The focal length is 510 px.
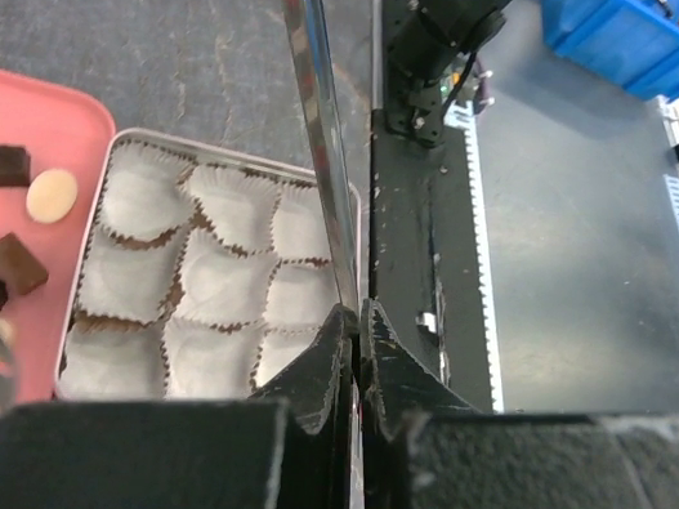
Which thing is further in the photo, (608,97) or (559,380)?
(608,97)

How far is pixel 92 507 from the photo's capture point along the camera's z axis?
0.031 meters

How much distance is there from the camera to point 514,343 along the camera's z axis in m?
0.478

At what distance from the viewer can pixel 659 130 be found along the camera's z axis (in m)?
0.731

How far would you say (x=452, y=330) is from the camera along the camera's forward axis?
45.4 centimetres

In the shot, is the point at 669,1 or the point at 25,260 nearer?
the point at 25,260

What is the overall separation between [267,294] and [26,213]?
17.0 centimetres

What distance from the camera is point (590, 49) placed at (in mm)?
675

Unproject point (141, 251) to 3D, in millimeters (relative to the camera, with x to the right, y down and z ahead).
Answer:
(-133, -2, 346)

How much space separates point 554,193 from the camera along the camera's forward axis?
58.0 centimetres

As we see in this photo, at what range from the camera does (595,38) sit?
2.152 ft

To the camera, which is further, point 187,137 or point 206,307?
point 187,137

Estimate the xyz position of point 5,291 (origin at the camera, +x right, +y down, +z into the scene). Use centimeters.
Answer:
(-20.8, 2.3, 32.3)

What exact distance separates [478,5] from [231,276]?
30.9 cm

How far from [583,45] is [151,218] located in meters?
0.619

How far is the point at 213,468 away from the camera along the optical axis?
0.105 ft

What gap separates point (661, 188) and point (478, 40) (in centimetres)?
41.3

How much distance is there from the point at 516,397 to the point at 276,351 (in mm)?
235

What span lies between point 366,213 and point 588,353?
27.6cm

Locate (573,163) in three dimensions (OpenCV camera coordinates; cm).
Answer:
(29.4, -11.5, 61.7)

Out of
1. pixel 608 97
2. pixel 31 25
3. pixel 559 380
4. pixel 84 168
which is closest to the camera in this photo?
pixel 84 168

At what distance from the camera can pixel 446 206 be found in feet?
1.656

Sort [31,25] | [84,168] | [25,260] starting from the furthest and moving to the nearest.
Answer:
[31,25] → [84,168] → [25,260]
